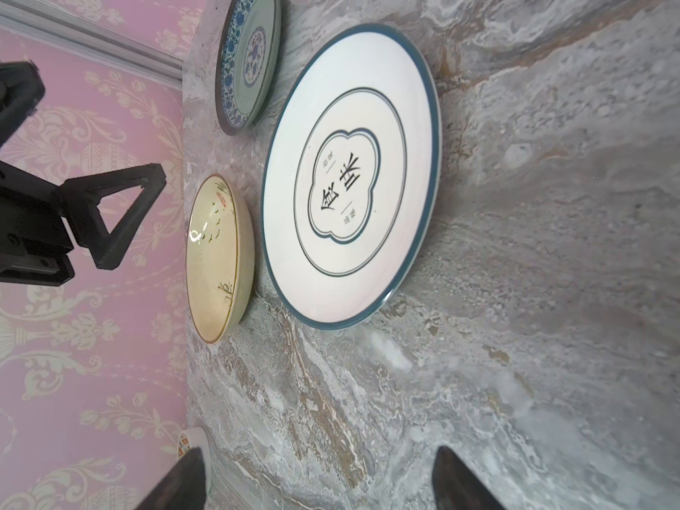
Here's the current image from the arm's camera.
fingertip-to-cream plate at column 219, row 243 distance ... 361 mm
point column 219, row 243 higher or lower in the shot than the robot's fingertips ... higher
